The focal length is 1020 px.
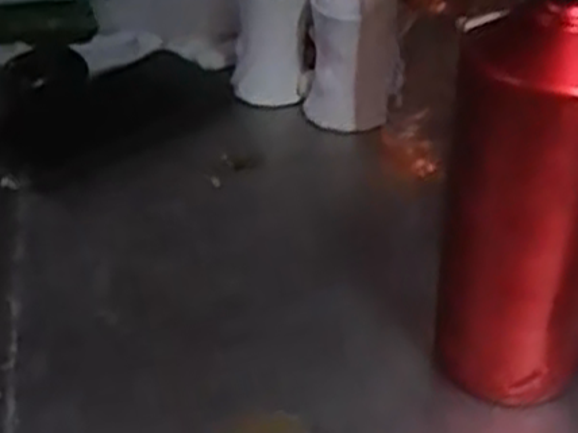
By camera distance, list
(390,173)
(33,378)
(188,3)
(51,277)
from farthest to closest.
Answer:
(188,3) → (390,173) → (51,277) → (33,378)

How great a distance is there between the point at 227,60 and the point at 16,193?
9.90 inches

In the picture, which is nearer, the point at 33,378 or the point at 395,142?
the point at 33,378

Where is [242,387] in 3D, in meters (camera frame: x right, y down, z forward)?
(-0.023, 0.084, 0.504)

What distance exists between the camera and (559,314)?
474 millimetres

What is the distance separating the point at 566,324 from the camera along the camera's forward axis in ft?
1.576

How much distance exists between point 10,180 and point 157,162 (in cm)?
9.3

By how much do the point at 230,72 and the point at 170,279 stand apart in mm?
279

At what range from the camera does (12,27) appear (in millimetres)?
811

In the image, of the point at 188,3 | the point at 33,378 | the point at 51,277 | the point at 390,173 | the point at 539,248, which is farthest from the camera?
the point at 188,3

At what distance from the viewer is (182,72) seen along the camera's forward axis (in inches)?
31.72

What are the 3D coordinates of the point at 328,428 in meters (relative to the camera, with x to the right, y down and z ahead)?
(0.019, 0.100, 0.483)

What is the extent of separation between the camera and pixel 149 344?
543 mm

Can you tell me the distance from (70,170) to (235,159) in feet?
0.365

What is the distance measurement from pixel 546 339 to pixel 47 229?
0.939 ft

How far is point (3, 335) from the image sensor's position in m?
0.525

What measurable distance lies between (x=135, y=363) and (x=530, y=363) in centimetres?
19.7

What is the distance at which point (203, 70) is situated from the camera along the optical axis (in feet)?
2.662

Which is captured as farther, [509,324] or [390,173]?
[390,173]

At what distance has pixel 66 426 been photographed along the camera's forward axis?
48.7cm

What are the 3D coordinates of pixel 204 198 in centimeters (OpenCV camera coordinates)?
(-5.3, -1.1, 63.9)

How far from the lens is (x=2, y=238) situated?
579 millimetres

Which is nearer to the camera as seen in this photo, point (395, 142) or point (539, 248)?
point (539, 248)
